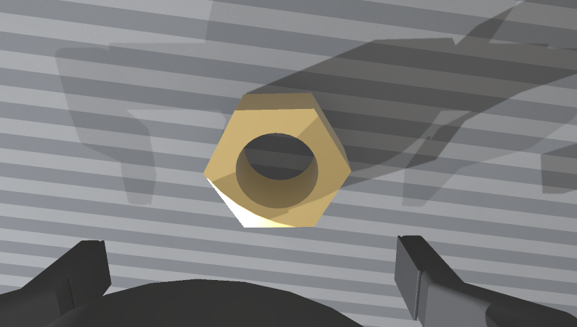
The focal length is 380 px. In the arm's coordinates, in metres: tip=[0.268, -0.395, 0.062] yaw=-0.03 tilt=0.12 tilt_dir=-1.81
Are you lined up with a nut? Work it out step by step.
Nut: at (270, 194)
Where the gripper would land: (259, 216)
Gap right in the picture ≈ 0.005 m
Gap up in the picture ≈ 0.013 m
Picture right, in the arm's axes = (cos(yaw), sin(yaw)) = (cos(-0.03), sin(-0.03)) = (1.000, -0.030)
Picture up, in the arm's axes = (-sin(yaw), cos(yaw)) = (0.030, 1.000)
Move = gap right × picture right + gap up × picture up = 0.005 × (1.000, -0.030) + 0.013 × (0.030, 1.000) = (0.005, 0.013) m
New position = tip + move = (0.268, -0.395) + (0.005, 0.013) = (0.273, -0.382) m
Distance to move = √(0.005² + 0.013²) = 0.014 m
Lined up (within 0.02 m)? 0.014 < 0.02, so yes
